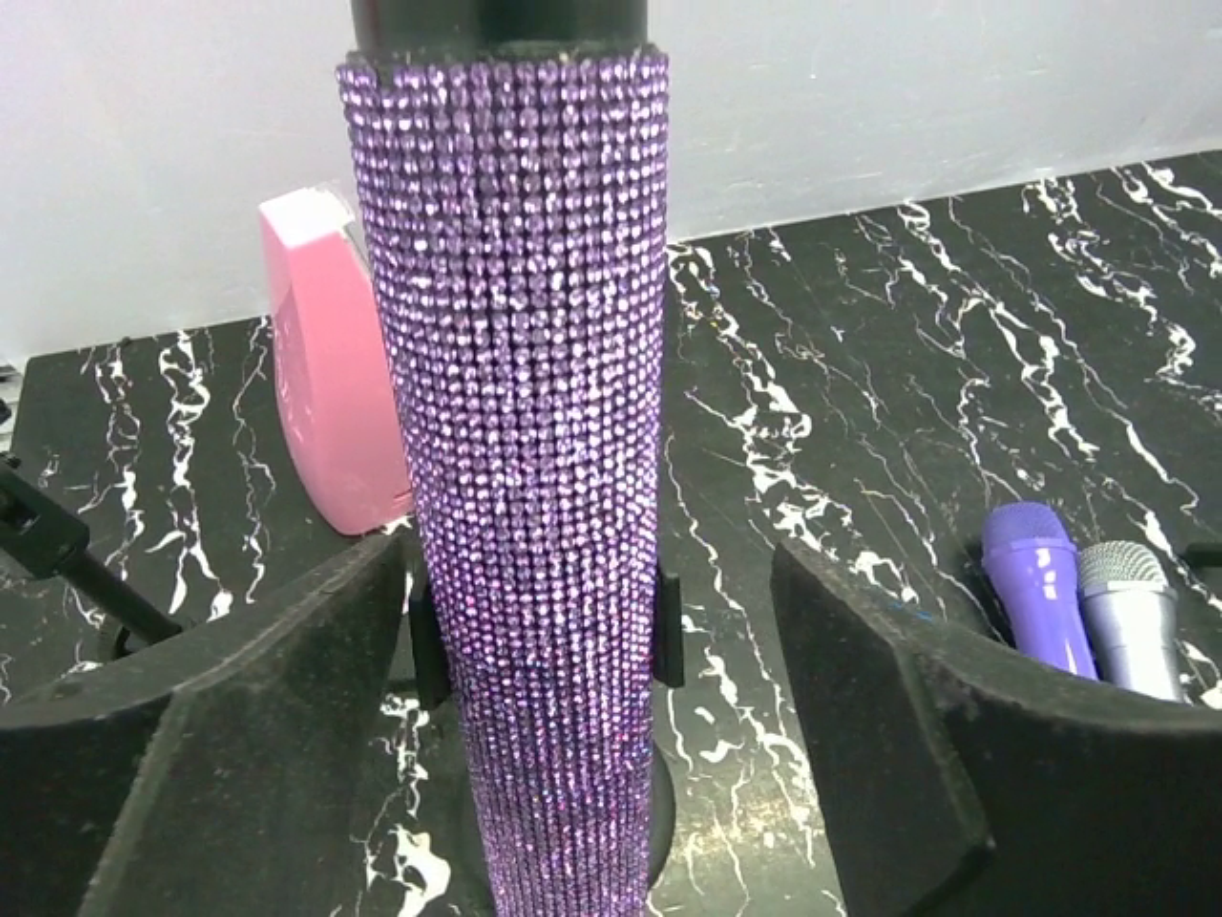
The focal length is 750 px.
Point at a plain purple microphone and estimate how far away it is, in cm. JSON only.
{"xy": [1028, 549], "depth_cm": 41.8}
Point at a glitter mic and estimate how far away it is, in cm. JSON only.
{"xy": [506, 119], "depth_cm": 8.1}
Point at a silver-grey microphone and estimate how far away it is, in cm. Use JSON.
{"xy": [1127, 591], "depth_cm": 40.5}
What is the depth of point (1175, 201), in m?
0.667
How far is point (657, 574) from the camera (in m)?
0.131
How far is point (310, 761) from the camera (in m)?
0.098
